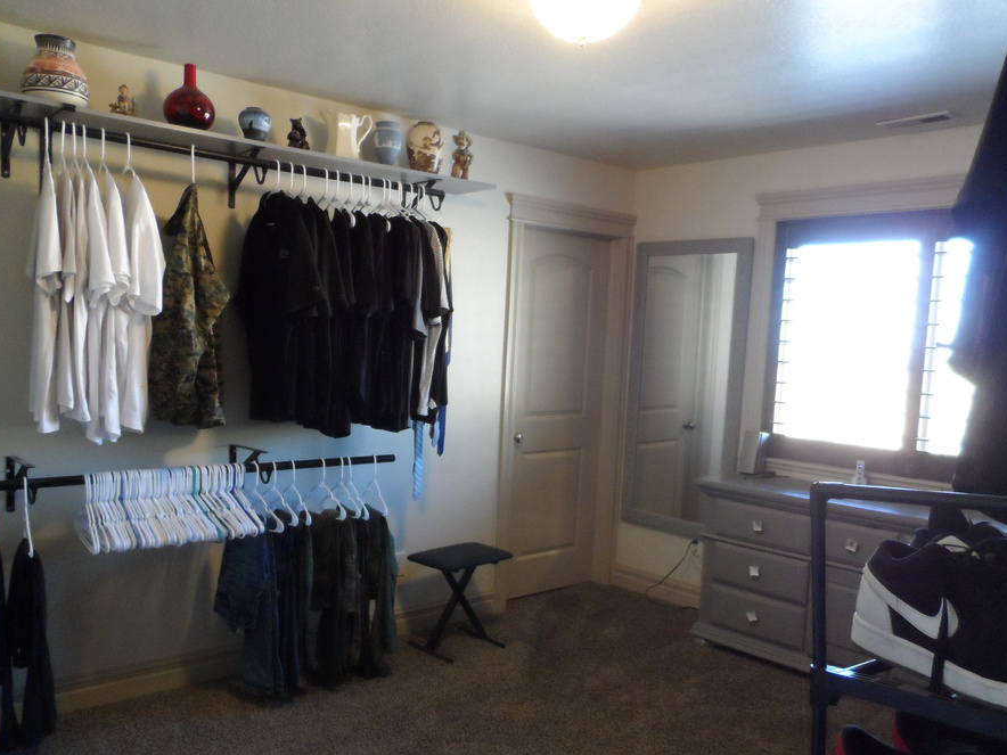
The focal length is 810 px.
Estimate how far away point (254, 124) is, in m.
2.978
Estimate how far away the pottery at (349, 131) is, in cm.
335.1
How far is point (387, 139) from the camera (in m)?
3.421
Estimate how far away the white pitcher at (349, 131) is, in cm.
335.1
